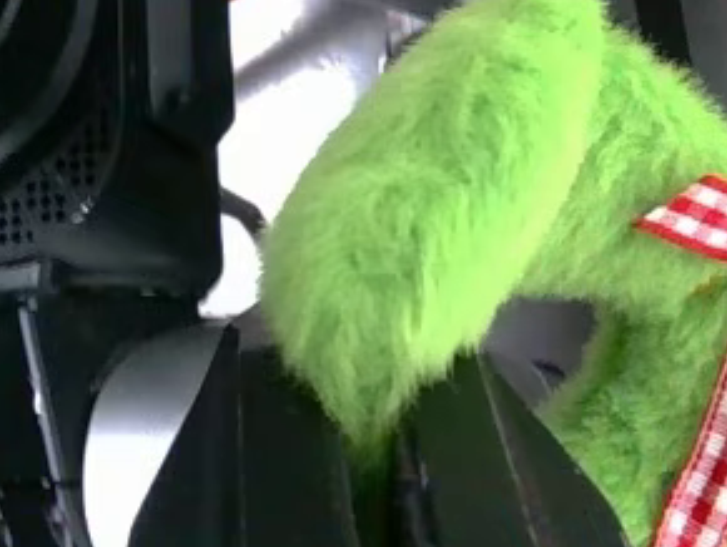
* **depth order pixel 460,141 vs pixel 653,199 - farther:** pixel 653,199
* **depth reading for pixel 397,505 (centimeters):** 7
* **farthest of pixel 349,274 and pixel 582,227:** pixel 582,227
* **distance pixel 432,212 to pixel 397,505 (centimeters):** 2
* **Euclidean pixel 653,199–pixel 582,227 (centimeters):** 1
* **pixel 432,212 camera range (centimeters):** 8
* **range to pixel 164,525 (centimeters):** 7
* **pixel 164,525 distance from pixel 349,274 (centimeters):** 2
